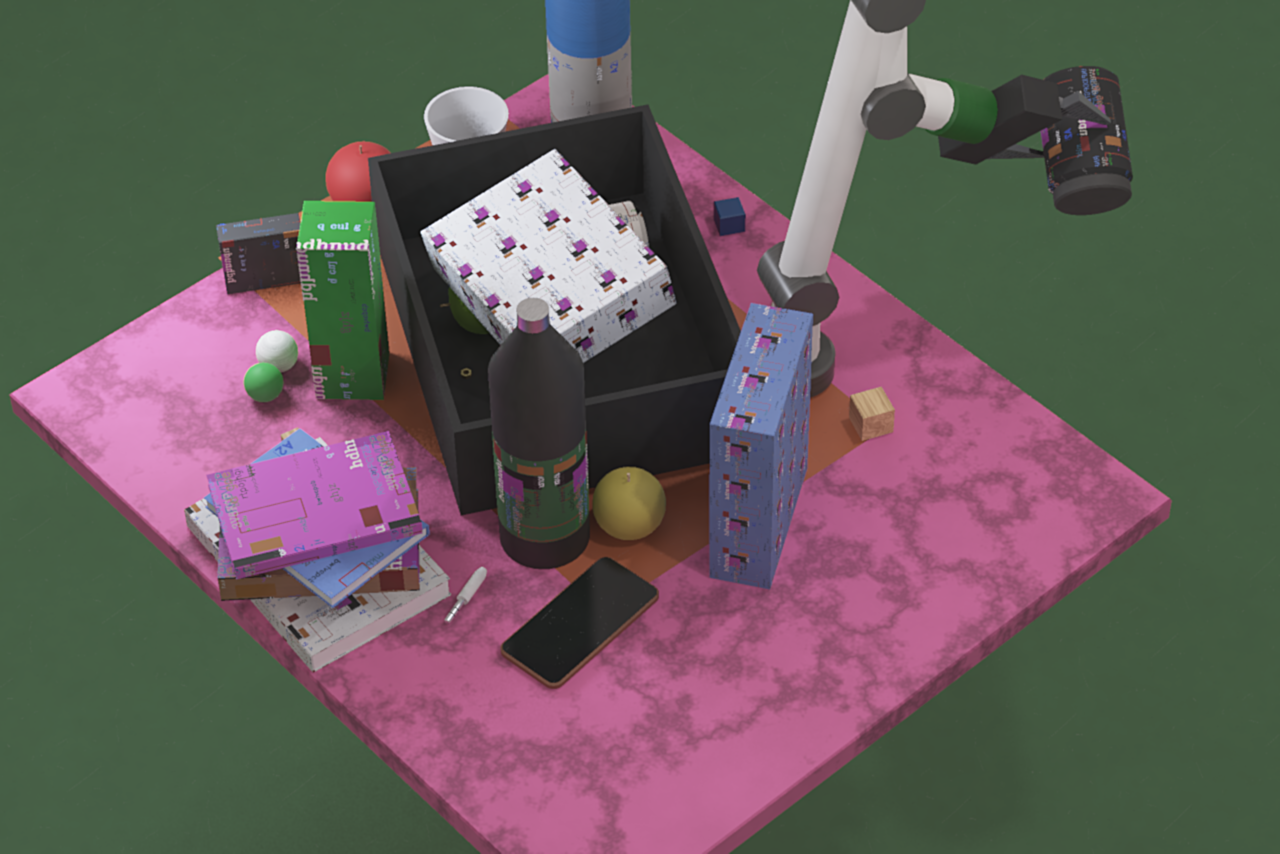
what is distance between the block at (871, 413) and the box at (344, 299)
Give it in feet. Round it. Digits only.
2
Let me know the depth of the block at (871, 413). Give it in feet. Round it. Digits only.
10
From the camera, how far is the cube at (729, 216), in feet? Round it. Digits only.
11
Give me the depth of the box at (344, 299). Give it in feet. Round it. Digits only.
10
What depth does the camera see the spot at (618, 37) at, in feet? Round it. Digits only.
11
